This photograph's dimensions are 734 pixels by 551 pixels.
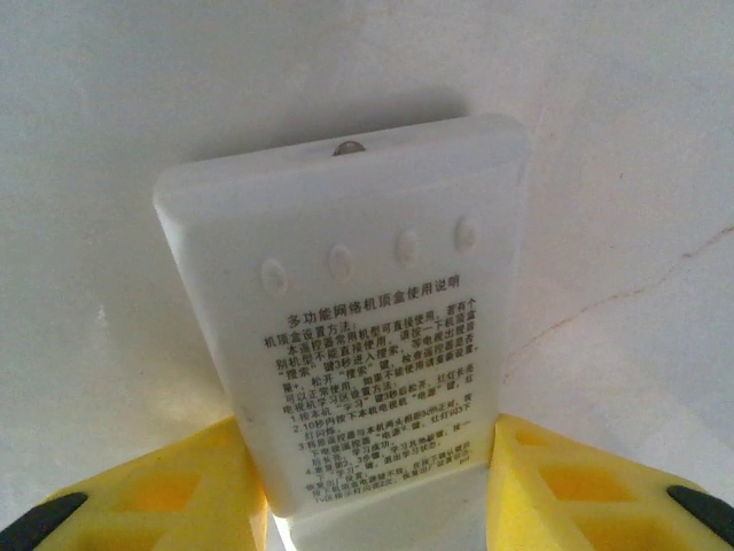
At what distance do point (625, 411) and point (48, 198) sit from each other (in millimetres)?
154

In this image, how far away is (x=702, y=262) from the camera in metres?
0.11

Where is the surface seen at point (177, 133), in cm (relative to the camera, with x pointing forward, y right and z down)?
(6.3, -2.7, -2.0)

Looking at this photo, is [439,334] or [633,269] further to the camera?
[633,269]

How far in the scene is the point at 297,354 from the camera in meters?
0.07

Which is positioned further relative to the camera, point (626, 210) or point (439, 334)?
point (626, 210)

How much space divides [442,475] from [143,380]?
2.35 inches

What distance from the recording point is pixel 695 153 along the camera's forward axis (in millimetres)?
90

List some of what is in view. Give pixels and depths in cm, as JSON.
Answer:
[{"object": "remote control", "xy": [344, 276], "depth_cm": 6.1}]

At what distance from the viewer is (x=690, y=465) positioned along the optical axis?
0.17 m

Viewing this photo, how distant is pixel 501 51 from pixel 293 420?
0.07 metres

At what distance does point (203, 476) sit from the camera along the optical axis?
6.9cm

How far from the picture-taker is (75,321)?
73mm

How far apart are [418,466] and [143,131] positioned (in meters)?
0.07

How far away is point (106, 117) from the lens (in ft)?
0.19

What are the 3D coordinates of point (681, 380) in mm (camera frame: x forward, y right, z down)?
(136, 96, 32)

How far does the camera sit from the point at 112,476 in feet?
0.23
